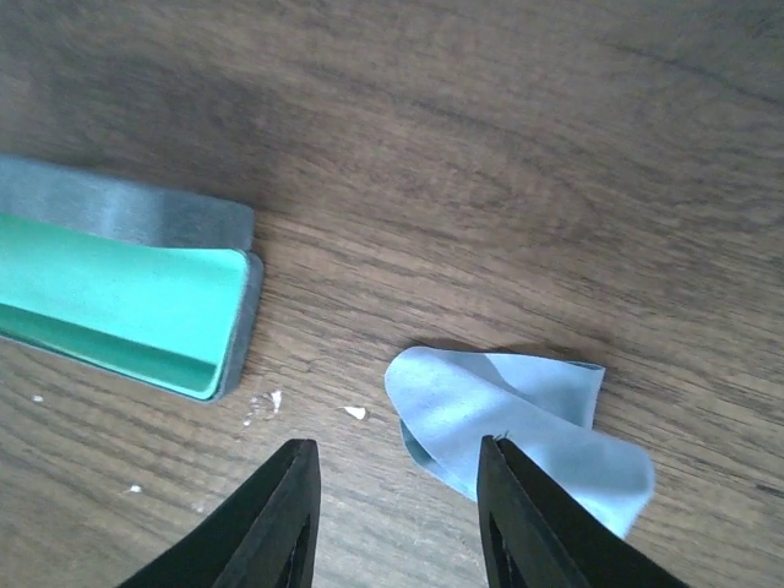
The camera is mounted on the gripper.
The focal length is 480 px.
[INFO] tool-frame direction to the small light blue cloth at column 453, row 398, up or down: down
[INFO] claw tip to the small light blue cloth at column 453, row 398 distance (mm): 87
